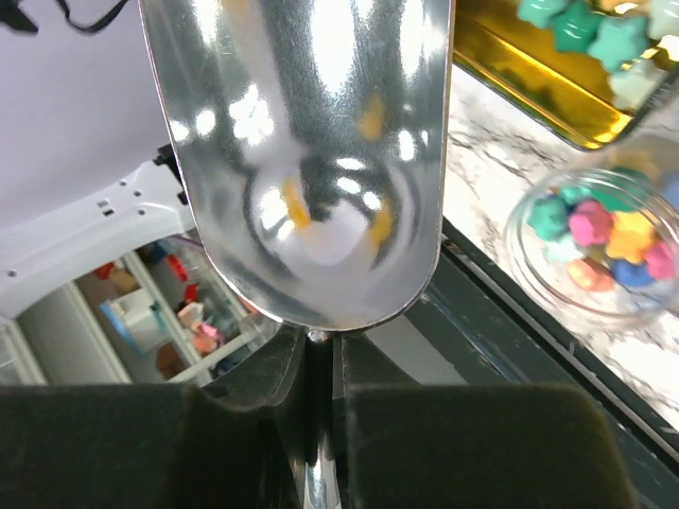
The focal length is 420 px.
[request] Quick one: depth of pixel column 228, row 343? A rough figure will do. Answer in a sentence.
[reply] The distance from the camera to pixel column 228, row 343 is 213 cm.
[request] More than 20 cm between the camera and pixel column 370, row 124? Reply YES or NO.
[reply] NO.
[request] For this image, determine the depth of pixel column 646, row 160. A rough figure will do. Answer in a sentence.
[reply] From the viewpoint of this photo, pixel column 646, row 160 is 19 cm away.
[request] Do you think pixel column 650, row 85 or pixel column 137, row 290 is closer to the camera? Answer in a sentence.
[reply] Out of pixel column 650, row 85 and pixel column 137, row 290, closest to the camera is pixel column 650, row 85.
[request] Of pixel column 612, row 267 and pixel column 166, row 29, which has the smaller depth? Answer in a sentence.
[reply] Between pixel column 612, row 267 and pixel column 166, row 29, the lens is nearest to pixel column 166, row 29.
